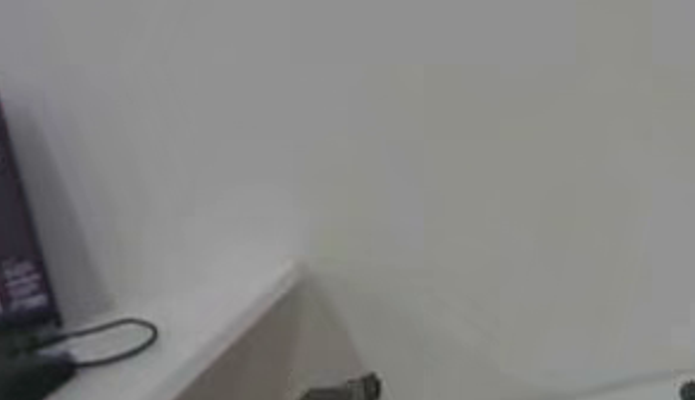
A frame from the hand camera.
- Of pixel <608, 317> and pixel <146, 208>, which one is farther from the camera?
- pixel <146, 208>
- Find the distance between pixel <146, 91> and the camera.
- 81.0 centimetres
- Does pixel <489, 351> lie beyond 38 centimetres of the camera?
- yes
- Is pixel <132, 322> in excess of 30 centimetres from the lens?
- yes
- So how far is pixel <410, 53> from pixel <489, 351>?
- 29.3 centimetres
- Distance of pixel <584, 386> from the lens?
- 72.8 centimetres
